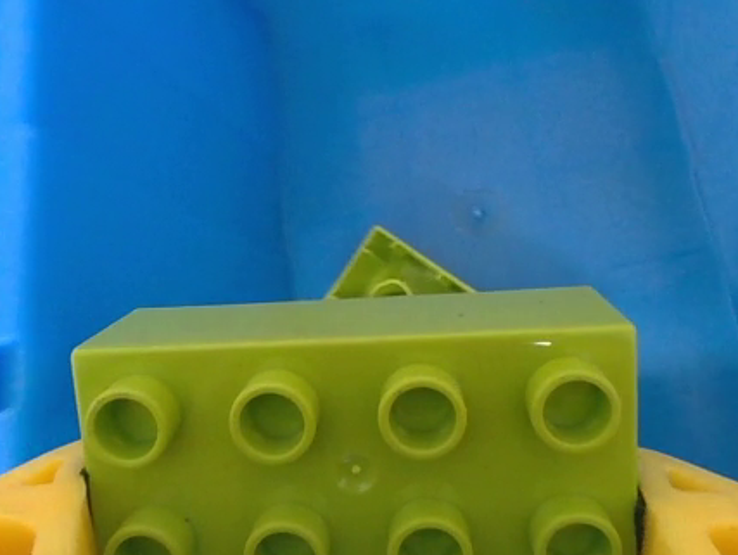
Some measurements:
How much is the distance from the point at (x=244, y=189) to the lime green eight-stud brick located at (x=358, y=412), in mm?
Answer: 138 mm
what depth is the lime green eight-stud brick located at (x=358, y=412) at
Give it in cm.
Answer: 7.5 cm
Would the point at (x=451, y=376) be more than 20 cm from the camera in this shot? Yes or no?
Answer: No
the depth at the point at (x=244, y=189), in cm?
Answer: 20.2 cm
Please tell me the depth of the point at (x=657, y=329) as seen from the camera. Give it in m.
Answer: 0.182 m
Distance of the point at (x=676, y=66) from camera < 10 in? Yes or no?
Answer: Yes
